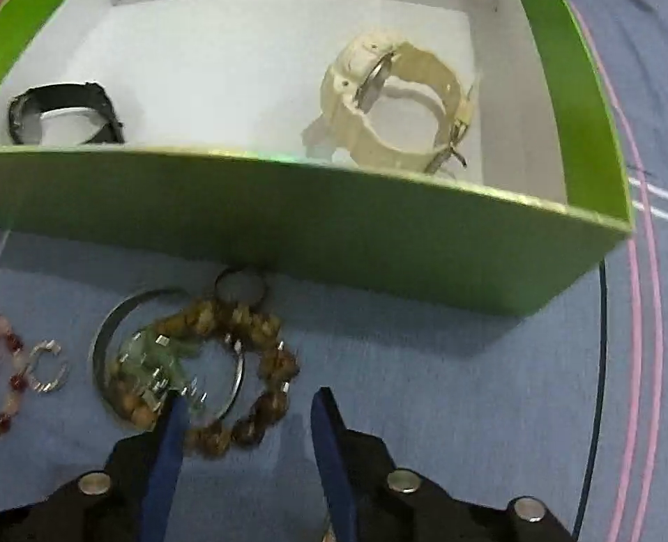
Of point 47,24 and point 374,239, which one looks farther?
point 47,24

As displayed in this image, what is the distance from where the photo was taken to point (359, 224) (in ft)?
0.387

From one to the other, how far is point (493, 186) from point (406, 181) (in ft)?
0.322

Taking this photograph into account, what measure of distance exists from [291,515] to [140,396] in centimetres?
6.8

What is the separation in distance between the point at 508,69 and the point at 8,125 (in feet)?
0.863

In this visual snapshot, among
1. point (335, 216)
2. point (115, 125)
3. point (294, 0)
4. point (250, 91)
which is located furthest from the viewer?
point (294, 0)

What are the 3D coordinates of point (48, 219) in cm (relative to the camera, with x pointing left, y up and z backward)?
(12.1, 2.4, -15.4)

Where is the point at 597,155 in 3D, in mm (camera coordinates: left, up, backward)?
(-83, 36, -111)

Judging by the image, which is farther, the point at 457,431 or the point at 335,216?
the point at 457,431

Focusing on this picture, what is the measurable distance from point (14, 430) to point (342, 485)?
15.2 centimetres

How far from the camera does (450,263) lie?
0.129 m

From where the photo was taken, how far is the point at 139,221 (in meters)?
0.142

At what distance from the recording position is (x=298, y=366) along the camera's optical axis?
5.93 inches

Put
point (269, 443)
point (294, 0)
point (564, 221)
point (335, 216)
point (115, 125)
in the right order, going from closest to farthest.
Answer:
point (564, 221) < point (335, 216) < point (269, 443) < point (115, 125) < point (294, 0)

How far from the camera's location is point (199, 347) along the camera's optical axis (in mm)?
153

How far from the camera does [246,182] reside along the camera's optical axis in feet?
0.349

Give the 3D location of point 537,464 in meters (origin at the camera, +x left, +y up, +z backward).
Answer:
(-0.080, -0.070, -0.137)

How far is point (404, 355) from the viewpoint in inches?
6.04

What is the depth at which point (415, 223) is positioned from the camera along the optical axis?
0.364 ft

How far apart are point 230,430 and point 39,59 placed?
0.240m

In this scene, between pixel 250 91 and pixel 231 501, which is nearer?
pixel 231 501

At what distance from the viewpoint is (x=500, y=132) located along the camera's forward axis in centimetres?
18.5

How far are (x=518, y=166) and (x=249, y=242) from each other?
120 millimetres
